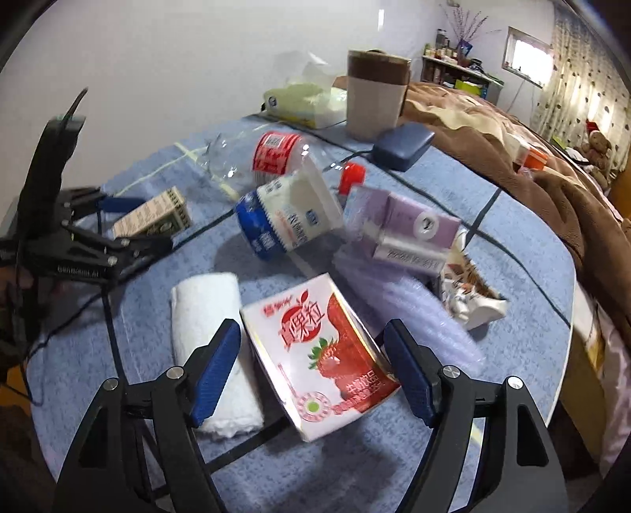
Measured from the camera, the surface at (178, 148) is 0.315 meters away.
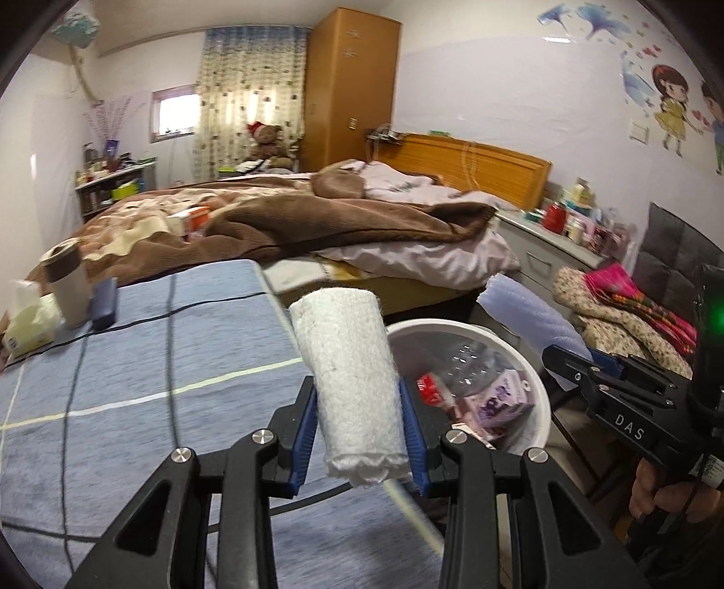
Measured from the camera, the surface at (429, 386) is 0.341 meters away.
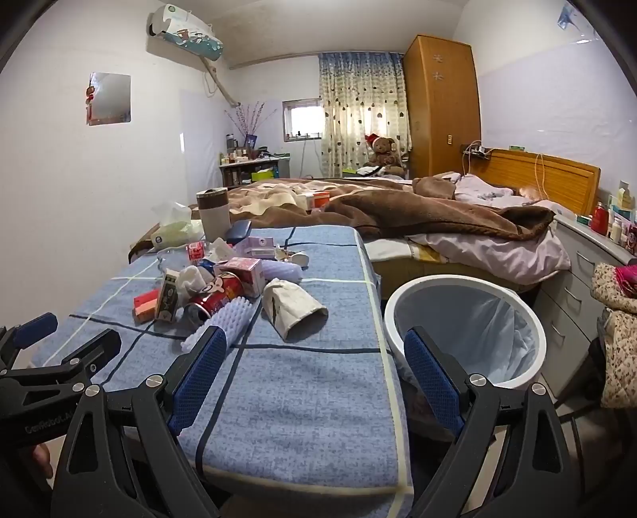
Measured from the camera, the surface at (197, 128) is 1.922 meters away.
